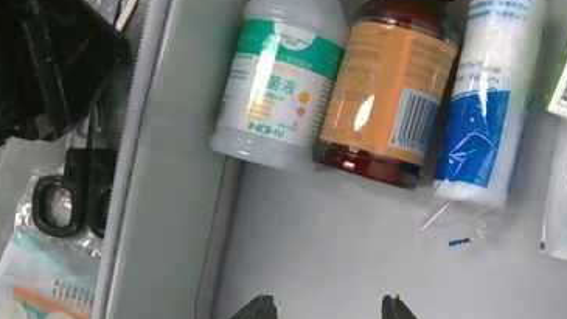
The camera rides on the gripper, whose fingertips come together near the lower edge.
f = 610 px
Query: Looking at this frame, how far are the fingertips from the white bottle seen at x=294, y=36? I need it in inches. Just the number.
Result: 5.2
